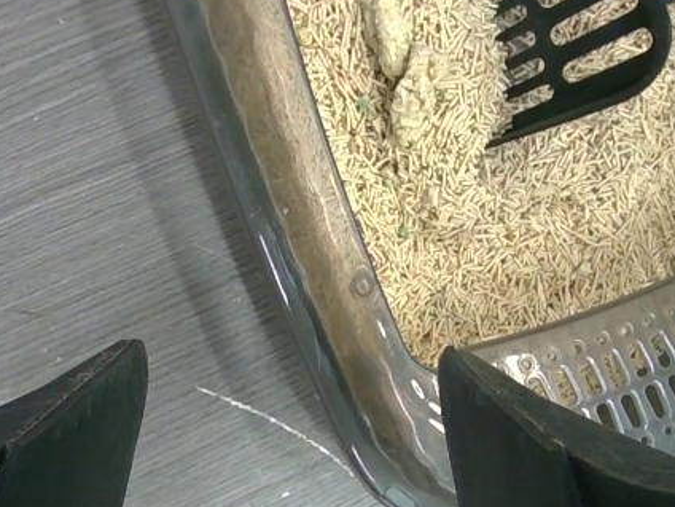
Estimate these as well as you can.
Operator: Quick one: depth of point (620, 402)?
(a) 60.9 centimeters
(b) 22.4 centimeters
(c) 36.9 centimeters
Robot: (b) 22.4 centimeters
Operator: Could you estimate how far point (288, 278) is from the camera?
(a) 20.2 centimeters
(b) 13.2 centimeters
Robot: (a) 20.2 centimeters
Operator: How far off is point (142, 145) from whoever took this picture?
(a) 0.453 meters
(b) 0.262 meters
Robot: (b) 0.262 meters
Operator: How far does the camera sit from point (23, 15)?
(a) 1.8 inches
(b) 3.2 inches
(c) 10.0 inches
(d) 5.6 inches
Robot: (c) 10.0 inches
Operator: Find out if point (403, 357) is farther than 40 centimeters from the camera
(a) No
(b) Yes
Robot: (a) No
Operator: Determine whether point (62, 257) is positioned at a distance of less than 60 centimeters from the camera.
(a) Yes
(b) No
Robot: (a) Yes
